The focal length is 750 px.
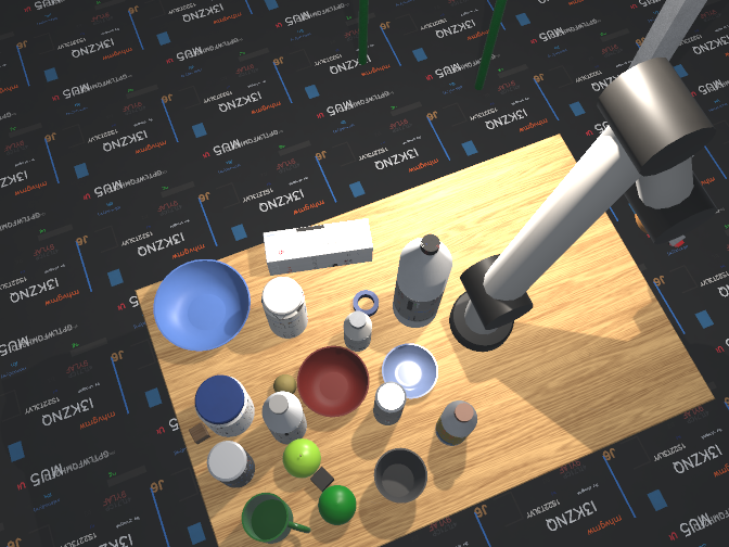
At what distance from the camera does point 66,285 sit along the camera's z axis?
2124 millimetres

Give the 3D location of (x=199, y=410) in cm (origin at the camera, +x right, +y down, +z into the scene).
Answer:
(-27.7, 23.0, 125.7)

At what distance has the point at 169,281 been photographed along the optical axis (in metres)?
1.436

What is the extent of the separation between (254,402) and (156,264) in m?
0.893

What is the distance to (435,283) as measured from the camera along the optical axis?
123.3 cm

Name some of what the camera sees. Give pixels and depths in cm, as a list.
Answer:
- bowl [202,305]: 145.6 cm
- jar [225,406]: 126.0 cm
- cup [400,475]: 134.6 cm
- mug [269,519]: 131.6 cm

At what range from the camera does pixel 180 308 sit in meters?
1.451

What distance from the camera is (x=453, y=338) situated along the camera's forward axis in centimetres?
144.5

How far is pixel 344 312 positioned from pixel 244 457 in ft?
1.167

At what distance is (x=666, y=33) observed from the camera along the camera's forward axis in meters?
1.942

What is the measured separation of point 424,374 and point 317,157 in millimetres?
1058

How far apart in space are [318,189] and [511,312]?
3.655 feet

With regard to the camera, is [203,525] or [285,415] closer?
[285,415]

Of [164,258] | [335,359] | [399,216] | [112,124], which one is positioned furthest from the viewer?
[112,124]

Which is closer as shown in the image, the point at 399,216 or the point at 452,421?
the point at 452,421

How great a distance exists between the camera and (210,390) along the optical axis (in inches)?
50.00

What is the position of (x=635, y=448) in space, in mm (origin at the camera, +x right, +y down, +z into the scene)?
(712, 461, 1985)

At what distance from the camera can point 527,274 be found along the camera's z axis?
1.155 metres
